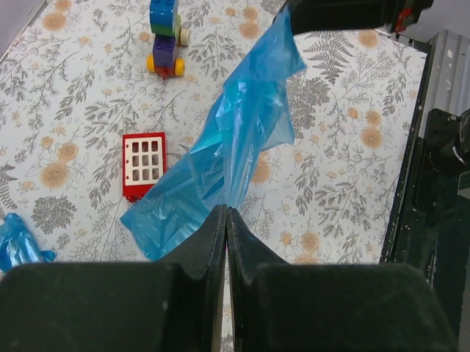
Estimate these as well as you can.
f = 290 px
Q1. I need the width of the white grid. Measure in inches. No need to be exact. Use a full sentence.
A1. The breadth of the white grid is about 2 in.

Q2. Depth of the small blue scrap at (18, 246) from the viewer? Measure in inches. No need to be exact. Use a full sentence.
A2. The distance from the camera to the small blue scrap at (18, 246) is 15 in.

